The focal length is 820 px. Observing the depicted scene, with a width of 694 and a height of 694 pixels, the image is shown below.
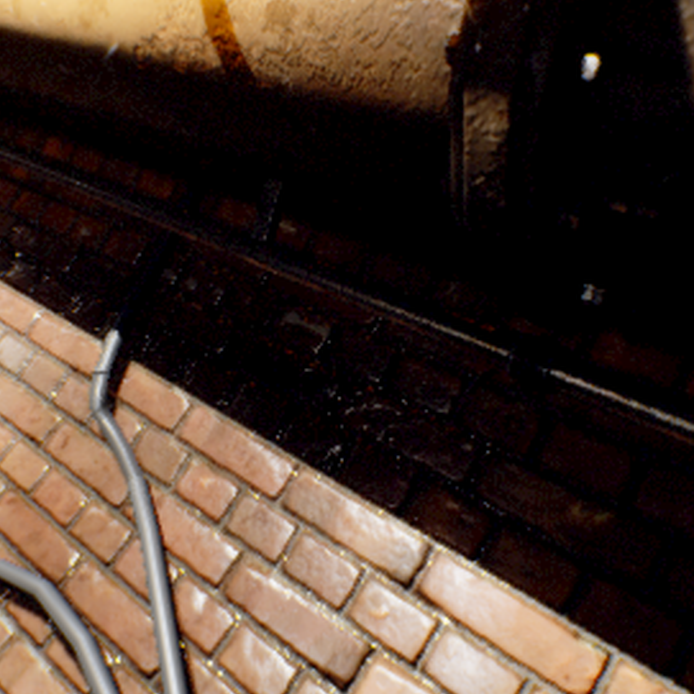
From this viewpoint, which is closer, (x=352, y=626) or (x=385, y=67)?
(x=385, y=67)

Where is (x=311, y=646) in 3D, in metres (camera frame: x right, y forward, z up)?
(-0.06, 1.35, -0.49)

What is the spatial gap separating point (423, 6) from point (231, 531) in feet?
3.37

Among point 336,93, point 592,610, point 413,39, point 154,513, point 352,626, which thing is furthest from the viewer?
point 154,513

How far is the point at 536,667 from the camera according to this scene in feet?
3.94

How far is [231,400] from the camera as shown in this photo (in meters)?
1.67

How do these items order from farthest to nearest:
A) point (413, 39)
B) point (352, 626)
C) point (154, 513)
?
point (154, 513) → point (352, 626) → point (413, 39)

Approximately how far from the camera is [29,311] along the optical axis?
210 centimetres

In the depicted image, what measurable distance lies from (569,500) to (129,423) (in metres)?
0.96

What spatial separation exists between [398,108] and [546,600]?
0.77 metres

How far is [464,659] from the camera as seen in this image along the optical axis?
49.2 inches

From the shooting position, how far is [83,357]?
193 cm

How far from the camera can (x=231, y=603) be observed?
1448mm

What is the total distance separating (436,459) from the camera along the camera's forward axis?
1.41 m

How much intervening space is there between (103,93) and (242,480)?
74 centimetres

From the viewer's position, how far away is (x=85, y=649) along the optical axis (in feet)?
4.68

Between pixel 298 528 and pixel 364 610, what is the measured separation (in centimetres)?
20

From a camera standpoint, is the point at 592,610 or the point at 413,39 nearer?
the point at 413,39

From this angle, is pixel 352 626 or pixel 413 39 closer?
pixel 413 39

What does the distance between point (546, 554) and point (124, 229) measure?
132 cm

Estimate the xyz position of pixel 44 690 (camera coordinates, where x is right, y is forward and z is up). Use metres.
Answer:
(-0.55, 1.47, -0.62)

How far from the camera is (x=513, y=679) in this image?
1206mm

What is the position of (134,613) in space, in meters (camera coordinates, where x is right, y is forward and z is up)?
(-0.40, 1.51, -0.49)
